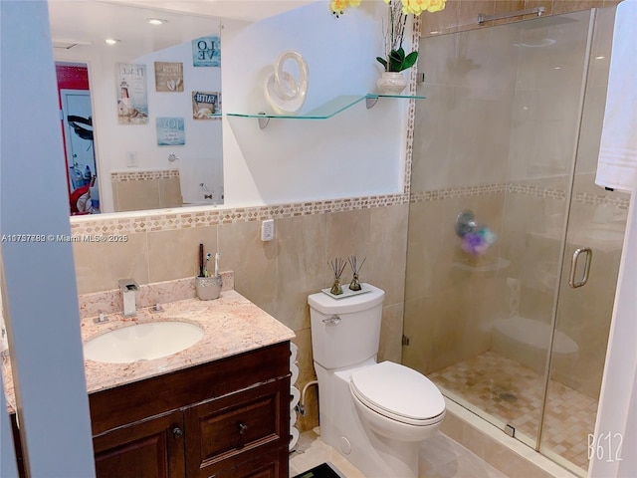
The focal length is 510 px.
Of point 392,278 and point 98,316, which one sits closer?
point 98,316

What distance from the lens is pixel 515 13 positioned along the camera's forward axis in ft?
8.39

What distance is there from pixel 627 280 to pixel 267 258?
1.67 meters

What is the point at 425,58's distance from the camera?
2.60m

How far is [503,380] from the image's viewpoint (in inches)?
113

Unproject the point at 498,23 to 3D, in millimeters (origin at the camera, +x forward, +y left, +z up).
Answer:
(2777, -988, 1185)

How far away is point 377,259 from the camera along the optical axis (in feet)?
8.79

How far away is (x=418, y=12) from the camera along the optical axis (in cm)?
207

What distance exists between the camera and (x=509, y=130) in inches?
112

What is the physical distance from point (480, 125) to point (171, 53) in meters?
1.70

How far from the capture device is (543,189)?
2760 mm

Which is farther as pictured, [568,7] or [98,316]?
[568,7]

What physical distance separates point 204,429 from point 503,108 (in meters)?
2.27

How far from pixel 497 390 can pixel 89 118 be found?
245cm

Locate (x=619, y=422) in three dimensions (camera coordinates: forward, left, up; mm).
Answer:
(806, -480, -293)

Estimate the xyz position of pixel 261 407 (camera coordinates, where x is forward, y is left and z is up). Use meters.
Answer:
(1.76, 0.20, -0.59)

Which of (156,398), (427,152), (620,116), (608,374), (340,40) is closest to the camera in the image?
(608,374)

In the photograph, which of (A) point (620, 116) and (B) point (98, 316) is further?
(B) point (98, 316)

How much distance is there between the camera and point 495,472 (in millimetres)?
2387

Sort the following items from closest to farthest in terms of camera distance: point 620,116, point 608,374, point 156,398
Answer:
point 608,374 → point 620,116 → point 156,398

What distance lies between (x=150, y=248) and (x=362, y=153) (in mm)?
1132

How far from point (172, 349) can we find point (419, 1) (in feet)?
5.47

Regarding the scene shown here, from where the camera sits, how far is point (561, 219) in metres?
2.71
